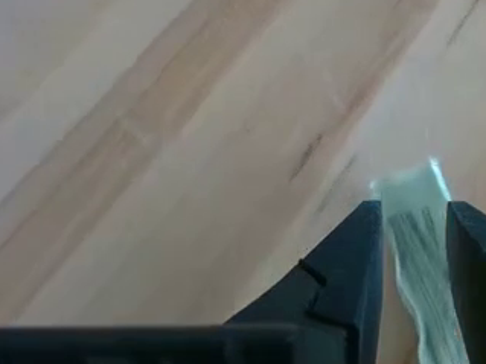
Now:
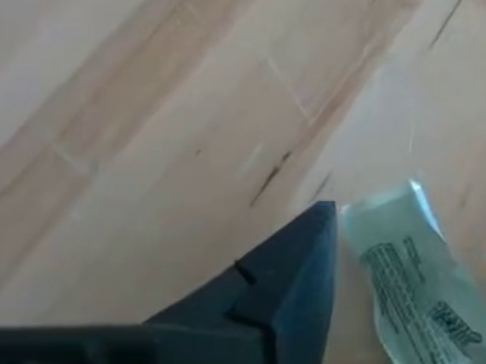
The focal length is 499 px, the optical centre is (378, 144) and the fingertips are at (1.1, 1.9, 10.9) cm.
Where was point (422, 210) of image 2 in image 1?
[439, 185]
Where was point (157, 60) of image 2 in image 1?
[209, 49]
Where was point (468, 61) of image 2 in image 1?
[480, 59]
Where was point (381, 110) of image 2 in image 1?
[403, 100]
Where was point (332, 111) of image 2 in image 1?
[360, 101]
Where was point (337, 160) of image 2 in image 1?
[364, 143]
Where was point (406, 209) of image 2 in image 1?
[424, 184]
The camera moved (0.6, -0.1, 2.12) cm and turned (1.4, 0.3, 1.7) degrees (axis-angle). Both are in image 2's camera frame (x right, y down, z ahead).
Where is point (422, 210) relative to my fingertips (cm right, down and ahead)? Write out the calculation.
Same point in image 1: (439, 185)
Lens distortion: small
Corrected for the turn = (439, 185) rotated by (-1.4, -0.3, -1.7) degrees = (438, 195)
Parallax in x = 438 − 422 = 16 px
Pixels from centre = 438 − 378 = 60 px
Depth = (focal length × move right − pixels from centre × move ahead) ÷ parallax = (499 × 0.6 − 60 × 2.12) ÷ 16 = (299.4 − 127.2) ÷ 16 = 172.2 ÷ 16 = 10.8 cm
Right of the camera = (x − centre x) × depth ÷ focal length = (422 − 378) × 10.8 ÷ 499 = 1.0 cm
Down from the camera = (y − centre y) × depth ÷ focal length = (210 − 144) × 10.8 ÷ 499 = 1.4 cm
Offset = (right, down, depth) − fingertips = (1.0, 1.4, 10.8) − (1.1, 1.9, 10.9) = (-0.1, -0.5, -0.1) cm
Would closing now pinch that exact spot? yes
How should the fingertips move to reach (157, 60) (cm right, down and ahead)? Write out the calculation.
Same point in image 1: (209, 49)
Lens distortion: small
Corrected for the turn = (209, 49) rotated by (-1.4, -0.3, -1.7) degrees = (204, 66)
Parallax in x = 204 − 157 = 47 px
Pixels from centre = 204 − 378 = -174 px
Depth = (focal length × move right − pixels from centre × move ahead) ÷ parallax = (499 × 0.6 − (-174) × 2.12) ÷ 47 = (299.4 − (-368.88)) ÷ 47 = 668.28 ÷ 47 = 14.2 cm
Right of the camera = (x − centre x) × depth ÷ focal length = (157 − 378) × 14.2 ÷ 499 = -6.3 cm
Down from the camera = (y − centre y) × depth ÷ focal length = (60 − 144) × 14.2 ÷ 499 = -2.4 cm
Offset = (right, down, depth) − fingertips = (-6.3, -2.4, 14.2) − (1.1, 1.9, 10.9) = (-7.4, -4.3, 3.3) cm
Would closing now pinch that exact spot? no
